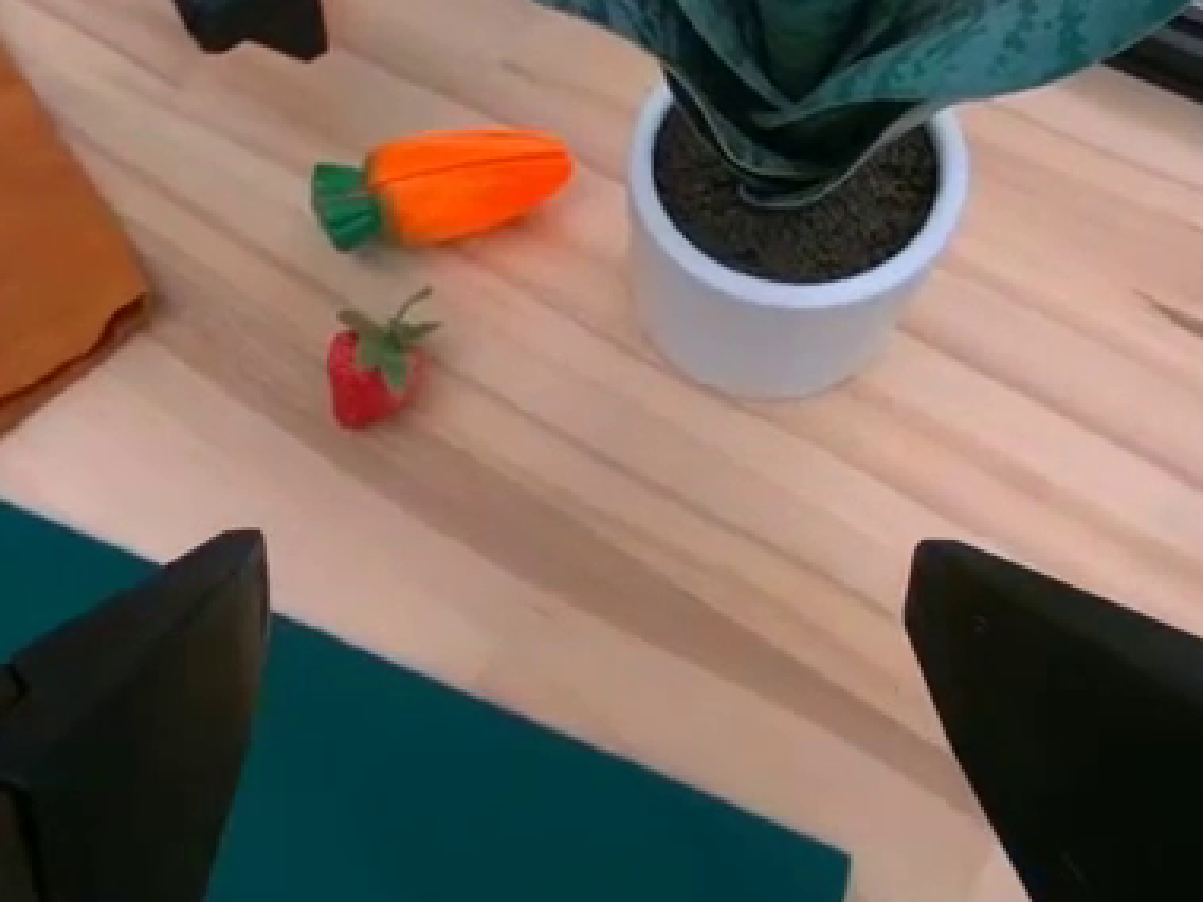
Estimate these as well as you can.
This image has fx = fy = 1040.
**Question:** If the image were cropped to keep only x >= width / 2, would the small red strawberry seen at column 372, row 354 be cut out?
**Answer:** Yes.

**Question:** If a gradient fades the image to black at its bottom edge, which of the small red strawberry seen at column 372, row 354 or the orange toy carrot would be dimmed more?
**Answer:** The small red strawberry.

